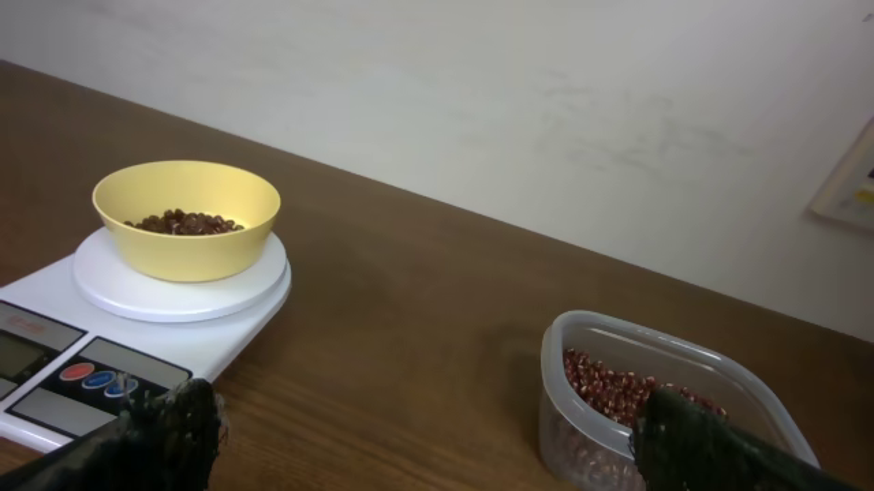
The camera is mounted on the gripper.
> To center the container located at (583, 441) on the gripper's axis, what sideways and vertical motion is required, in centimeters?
Right by 8.7 cm / down by 13.9 cm.
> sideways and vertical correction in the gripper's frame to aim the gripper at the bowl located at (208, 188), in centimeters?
Left by 19.1 cm / down by 4.0 cm.
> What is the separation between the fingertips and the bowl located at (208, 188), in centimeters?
34.4 cm.
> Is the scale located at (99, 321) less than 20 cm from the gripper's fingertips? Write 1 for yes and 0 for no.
0
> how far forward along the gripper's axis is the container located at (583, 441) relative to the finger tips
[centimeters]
11.4 cm.
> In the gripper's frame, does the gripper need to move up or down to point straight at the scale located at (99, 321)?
Down.
